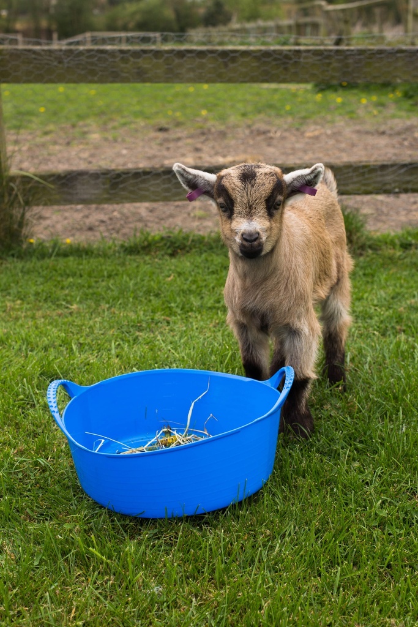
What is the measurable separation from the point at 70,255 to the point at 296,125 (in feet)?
16.7

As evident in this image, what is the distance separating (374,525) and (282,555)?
0.46 meters

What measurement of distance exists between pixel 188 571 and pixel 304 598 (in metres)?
0.45

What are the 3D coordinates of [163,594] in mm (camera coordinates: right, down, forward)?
(-168, 1039, 2383)

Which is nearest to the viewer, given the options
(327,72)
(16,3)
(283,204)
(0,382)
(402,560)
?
(402,560)

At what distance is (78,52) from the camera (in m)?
5.44

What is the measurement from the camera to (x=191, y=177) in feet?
10.6

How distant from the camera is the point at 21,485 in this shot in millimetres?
2990

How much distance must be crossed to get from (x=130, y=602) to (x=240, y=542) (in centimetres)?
51

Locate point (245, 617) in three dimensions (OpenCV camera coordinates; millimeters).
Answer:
(130, 1073, 2271)

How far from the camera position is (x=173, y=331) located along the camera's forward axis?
179 inches

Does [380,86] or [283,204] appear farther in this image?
[380,86]

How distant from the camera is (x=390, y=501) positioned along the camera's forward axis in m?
2.88

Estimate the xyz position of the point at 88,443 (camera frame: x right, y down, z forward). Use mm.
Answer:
(-612, 660, 3266)

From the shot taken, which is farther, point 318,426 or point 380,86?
point 380,86

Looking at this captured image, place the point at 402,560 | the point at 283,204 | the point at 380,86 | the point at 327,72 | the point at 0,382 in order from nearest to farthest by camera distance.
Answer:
the point at 402,560 < the point at 283,204 < the point at 0,382 < the point at 327,72 < the point at 380,86

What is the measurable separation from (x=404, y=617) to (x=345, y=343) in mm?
1937

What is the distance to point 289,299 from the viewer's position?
3.19 metres

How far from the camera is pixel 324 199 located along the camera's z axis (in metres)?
3.92

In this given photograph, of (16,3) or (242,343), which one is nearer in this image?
(242,343)

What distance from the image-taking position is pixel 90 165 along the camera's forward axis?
303 inches

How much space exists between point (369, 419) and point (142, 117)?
8.23 meters

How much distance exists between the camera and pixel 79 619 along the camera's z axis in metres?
2.29
